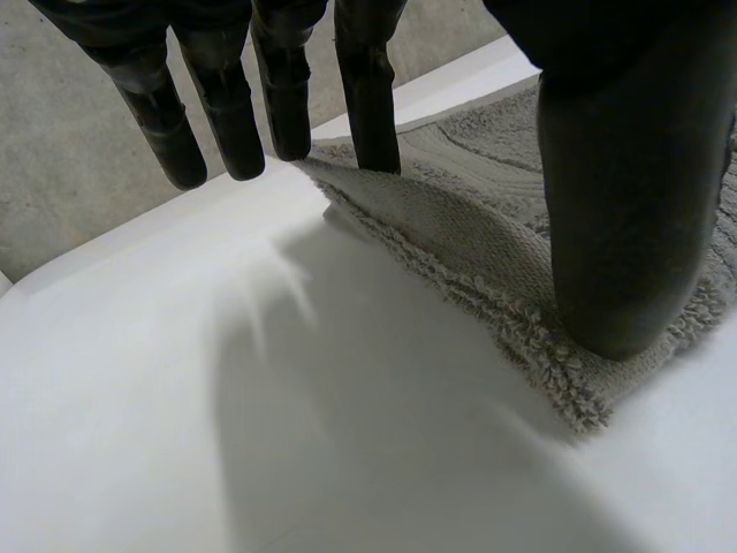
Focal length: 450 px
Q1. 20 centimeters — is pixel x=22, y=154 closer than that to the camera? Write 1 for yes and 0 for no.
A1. 0

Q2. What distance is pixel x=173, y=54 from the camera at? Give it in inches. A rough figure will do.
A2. 20 inches.

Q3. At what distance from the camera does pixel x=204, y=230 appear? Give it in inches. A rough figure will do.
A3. 17 inches.

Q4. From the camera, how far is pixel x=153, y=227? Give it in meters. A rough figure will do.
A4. 0.50 meters.

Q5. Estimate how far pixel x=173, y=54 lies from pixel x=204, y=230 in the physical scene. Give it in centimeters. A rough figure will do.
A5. 24 centimeters.

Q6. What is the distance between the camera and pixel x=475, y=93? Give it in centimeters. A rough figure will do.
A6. 48 centimeters.

